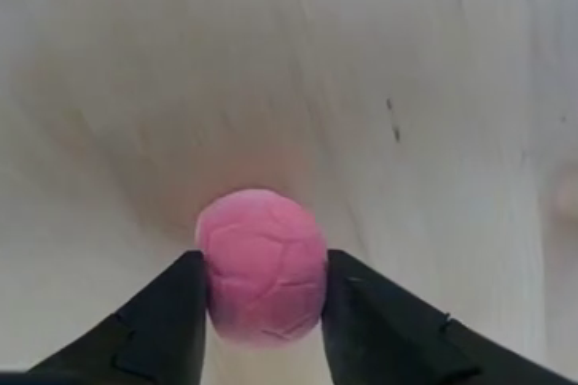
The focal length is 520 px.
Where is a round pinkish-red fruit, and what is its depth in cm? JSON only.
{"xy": [261, 242], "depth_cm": 9.8}
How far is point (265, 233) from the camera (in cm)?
9.8
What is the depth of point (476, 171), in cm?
12.7
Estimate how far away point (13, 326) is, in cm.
11.6
